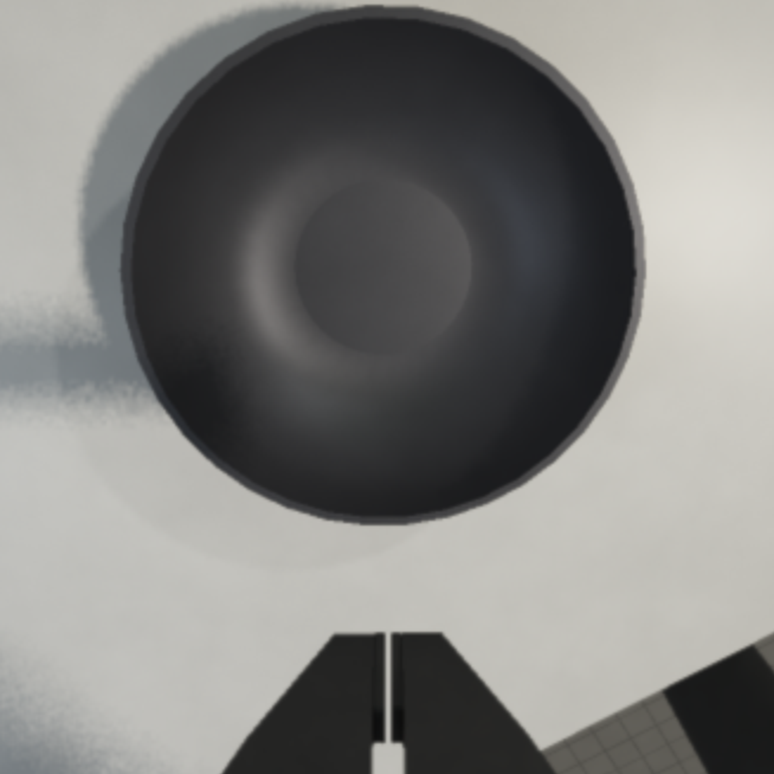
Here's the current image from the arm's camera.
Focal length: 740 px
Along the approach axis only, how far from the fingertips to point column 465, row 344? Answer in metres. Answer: Approximately 0.140m.
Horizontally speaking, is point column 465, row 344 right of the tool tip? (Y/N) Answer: Y
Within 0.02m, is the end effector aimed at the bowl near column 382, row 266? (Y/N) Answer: N
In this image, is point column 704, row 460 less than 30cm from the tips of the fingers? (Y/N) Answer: Y
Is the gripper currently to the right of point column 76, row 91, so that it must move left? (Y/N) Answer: Y
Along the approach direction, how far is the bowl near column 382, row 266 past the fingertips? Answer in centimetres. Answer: 14.1cm in the pointing direction.
